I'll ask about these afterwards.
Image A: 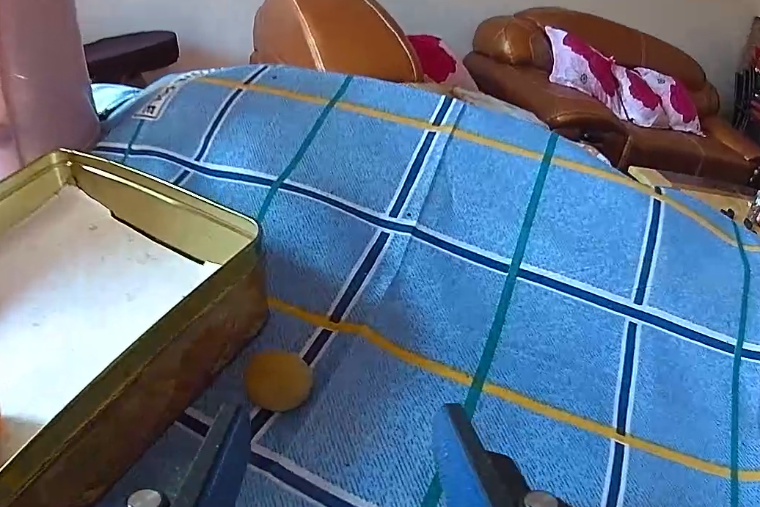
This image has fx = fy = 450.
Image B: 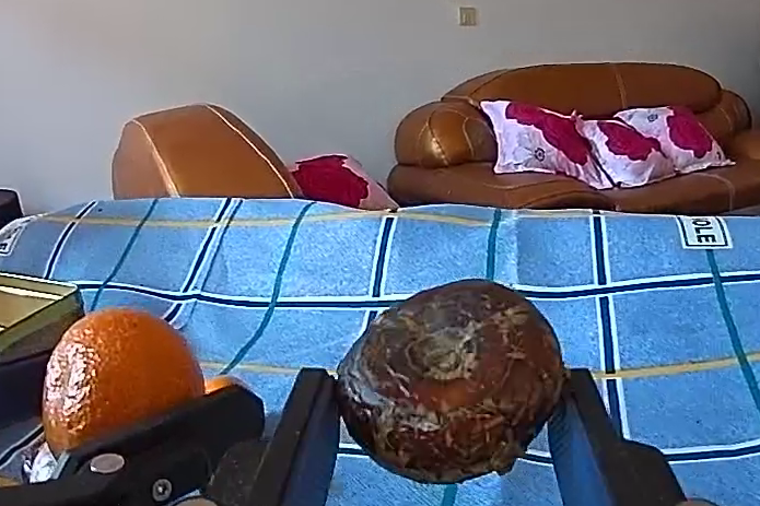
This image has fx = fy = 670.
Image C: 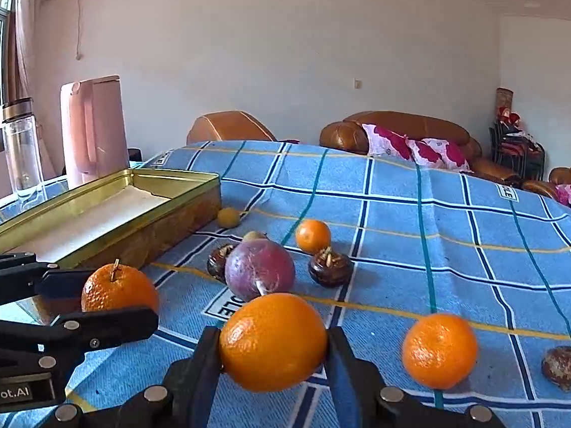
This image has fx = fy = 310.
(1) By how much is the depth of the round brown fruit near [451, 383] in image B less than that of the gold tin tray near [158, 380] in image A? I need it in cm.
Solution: 5.3
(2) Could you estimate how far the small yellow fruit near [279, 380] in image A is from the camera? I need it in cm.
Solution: 18.1
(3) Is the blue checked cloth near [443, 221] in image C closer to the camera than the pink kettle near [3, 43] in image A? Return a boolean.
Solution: false
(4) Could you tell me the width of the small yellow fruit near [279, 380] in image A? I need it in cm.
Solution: 2.9
